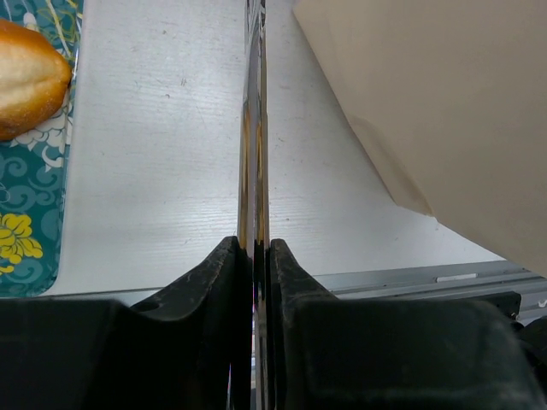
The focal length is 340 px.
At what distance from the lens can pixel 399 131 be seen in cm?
29.2

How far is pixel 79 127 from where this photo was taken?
295 mm

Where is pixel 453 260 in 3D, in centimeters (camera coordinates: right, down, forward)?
(26.3, 7.4, 47.0)

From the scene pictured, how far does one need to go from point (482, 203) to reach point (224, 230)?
0.769ft

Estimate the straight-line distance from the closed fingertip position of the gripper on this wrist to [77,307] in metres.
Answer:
0.12

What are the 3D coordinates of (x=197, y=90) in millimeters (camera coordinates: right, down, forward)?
(-66, -113, 321)

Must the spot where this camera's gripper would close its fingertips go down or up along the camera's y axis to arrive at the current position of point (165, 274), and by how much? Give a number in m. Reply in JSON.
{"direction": "down", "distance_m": 0.051}

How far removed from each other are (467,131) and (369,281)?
0.26 metres

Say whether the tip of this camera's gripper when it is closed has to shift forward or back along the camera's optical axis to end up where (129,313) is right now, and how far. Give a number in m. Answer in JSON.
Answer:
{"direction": "back", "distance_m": 0.111}

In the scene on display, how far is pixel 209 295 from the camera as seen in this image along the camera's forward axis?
83 mm

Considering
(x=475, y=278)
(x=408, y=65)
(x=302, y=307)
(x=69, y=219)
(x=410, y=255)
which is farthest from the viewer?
(x=475, y=278)

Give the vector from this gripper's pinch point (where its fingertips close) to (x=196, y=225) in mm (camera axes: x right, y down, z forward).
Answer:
(-67, 1, 195)

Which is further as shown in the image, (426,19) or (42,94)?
(42,94)

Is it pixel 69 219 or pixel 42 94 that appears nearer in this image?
pixel 42 94

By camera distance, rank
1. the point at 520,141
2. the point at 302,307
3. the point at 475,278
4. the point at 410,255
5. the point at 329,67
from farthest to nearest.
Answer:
1. the point at 475,278
2. the point at 410,255
3. the point at 329,67
4. the point at 520,141
5. the point at 302,307

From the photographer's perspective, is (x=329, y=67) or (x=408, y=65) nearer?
(x=408, y=65)

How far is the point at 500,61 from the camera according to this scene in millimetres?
174

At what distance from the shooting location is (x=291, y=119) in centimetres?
35.6

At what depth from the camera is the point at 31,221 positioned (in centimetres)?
29.3

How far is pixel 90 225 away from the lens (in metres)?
0.31

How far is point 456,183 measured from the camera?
0.872 ft

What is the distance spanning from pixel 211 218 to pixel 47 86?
17.8cm

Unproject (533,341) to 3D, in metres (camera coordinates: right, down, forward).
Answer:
(0.304, 0.152, 0.379)

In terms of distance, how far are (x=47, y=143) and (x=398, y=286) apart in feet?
1.42

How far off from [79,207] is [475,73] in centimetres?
32.4

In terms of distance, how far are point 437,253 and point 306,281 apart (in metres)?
0.43

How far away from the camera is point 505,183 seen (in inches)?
8.64
